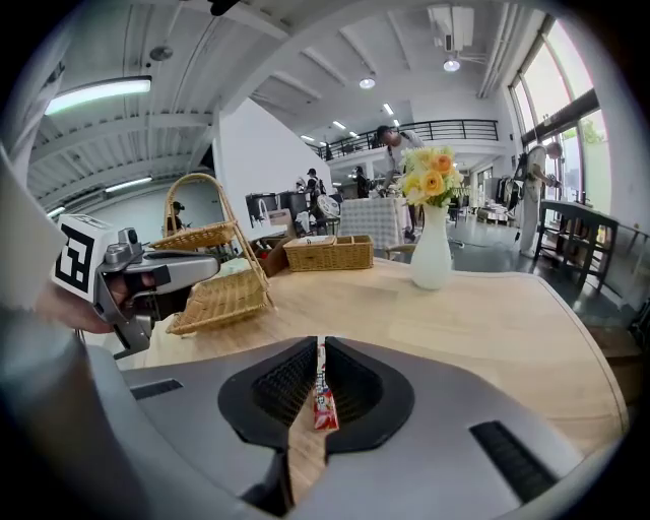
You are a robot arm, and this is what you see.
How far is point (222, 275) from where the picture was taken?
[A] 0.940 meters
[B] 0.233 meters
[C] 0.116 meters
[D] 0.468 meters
D
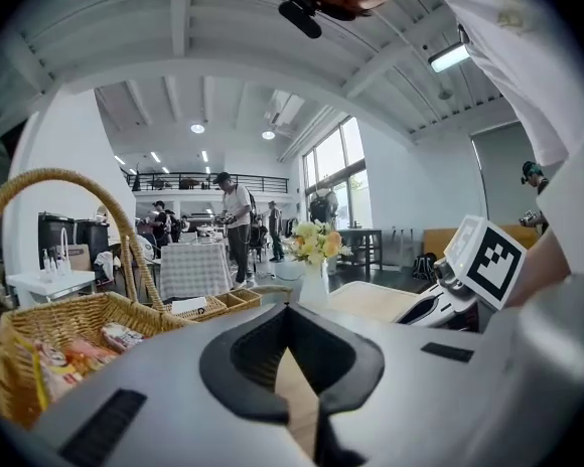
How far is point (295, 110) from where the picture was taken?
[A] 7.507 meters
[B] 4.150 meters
B
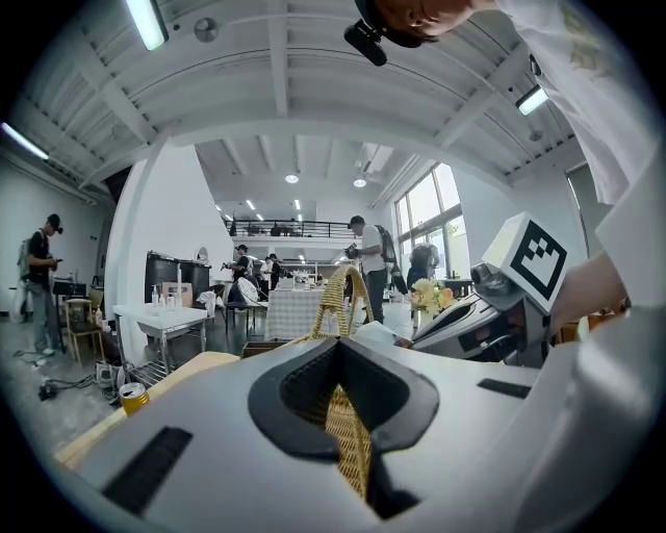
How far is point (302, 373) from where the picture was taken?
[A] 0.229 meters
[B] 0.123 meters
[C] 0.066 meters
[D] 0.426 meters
C
